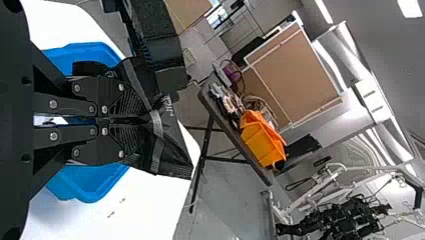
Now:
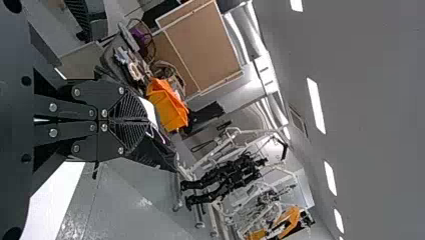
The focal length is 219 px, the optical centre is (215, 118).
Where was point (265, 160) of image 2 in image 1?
[387, 207]
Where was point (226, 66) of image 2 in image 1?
[321, 93]
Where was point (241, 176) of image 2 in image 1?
[353, 225]
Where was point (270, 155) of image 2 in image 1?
[392, 201]
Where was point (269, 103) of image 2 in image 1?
[378, 134]
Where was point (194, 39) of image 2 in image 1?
[283, 70]
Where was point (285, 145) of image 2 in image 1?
[418, 188]
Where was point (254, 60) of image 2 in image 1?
[354, 85]
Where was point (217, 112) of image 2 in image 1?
[311, 146]
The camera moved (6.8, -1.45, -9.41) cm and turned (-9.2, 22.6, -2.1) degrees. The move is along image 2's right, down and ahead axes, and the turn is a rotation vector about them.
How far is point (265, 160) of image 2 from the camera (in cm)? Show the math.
Match in image 1: (387, 207)
Lens distortion: small
Without the rotation = (387, 207) rotated by (9.2, -22.6, 2.1) degrees = (270, 160)
Parallax in x = 270 - 265 = 5 px, too small to triangulate
Depth ≈ 307.9 cm
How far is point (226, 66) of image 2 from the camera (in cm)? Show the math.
Match in image 1: (321, 93)
Lens distortion: small
Without the rotation = (321, 93) rotated by (9.2, -22.6, 2.1) degrees = (230, 63)
Parallax in x = 230 - 226 = 4 px, too small to triangulate
Depth ≈ 359.1 cm
